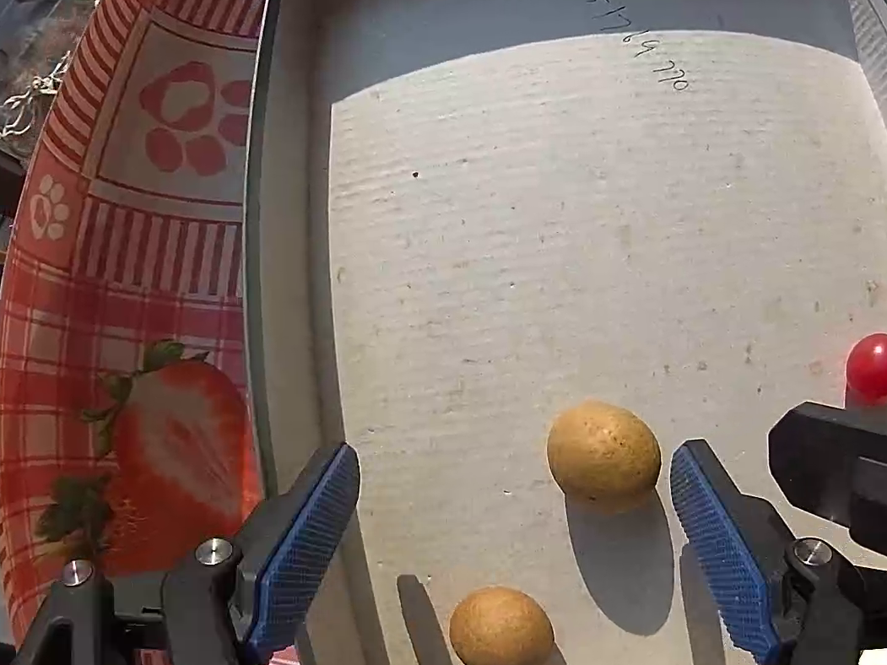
<question>If the camera were pointing due south, would the tan round fruit at (x=604, y=455) be west or east of the red cherry tomato at (x=878, y=368)?</question>
<answer>East.</answer>
<question>Would the left-right distance between the red cherry tomato at (x=878, y=368) and the tan round fruit at (x=604, y=455) start shrinking if the red cherry tomato at (x=878, y=368) rolled toward the left of the picture?</question>
<answer>Yes.</answer>
<question>To bring the shallow white cardboard box at (x=594, y=206) to the middle of the view, should the viewport pan left or right?</question>
<answer>Right.</answer>
